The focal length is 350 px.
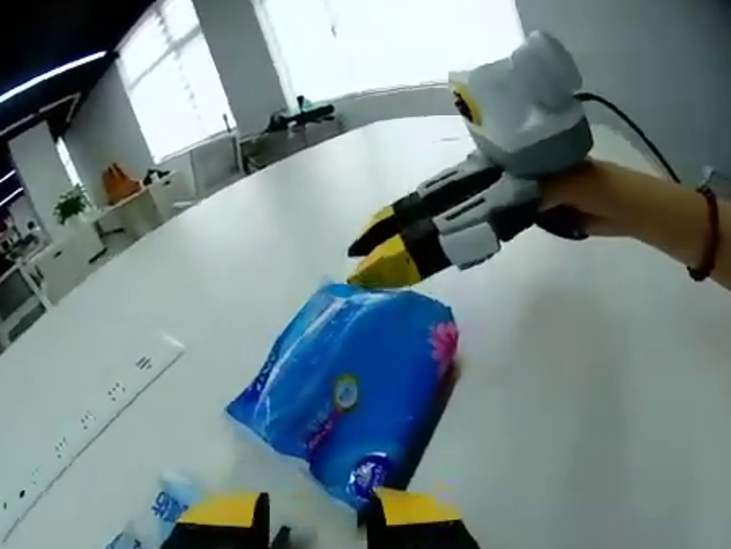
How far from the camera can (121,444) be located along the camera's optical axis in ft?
0.674

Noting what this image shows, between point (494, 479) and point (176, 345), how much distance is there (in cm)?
31.7

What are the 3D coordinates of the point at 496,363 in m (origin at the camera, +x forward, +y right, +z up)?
(0.213, 0.088, -0.056)

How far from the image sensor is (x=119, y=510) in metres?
0.149

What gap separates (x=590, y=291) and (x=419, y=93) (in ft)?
6.539

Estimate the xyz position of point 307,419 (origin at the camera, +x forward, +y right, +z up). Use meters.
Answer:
(0.149, -0.026, -0.067)

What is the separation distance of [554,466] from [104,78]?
17.536 feet

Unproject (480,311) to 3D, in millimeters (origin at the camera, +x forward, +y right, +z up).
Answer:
(261, 91, -27)

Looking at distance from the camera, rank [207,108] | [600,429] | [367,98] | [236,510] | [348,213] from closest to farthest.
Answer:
[236,510]
[600,429]
[348,213]
[367,98]
[207,108]

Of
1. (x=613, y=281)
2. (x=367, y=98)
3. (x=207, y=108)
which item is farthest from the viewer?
(x=207, y=108)

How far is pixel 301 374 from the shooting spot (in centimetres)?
16.0

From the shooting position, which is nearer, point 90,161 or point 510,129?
point 510,129

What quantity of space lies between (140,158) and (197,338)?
4508 millimetres

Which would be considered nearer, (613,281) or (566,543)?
(566,543)

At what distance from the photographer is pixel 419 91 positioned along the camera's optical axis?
188.2 centimetres

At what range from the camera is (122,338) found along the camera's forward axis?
0.358 meters

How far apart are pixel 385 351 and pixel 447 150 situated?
71.8cm

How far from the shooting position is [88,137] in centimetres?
375.6

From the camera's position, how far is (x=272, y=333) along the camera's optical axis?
29.3 cm

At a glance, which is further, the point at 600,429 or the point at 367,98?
the point at 367,98

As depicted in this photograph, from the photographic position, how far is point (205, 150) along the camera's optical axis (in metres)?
2.246

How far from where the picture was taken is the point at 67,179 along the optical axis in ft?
11.042

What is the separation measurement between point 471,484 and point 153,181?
10.734 feet
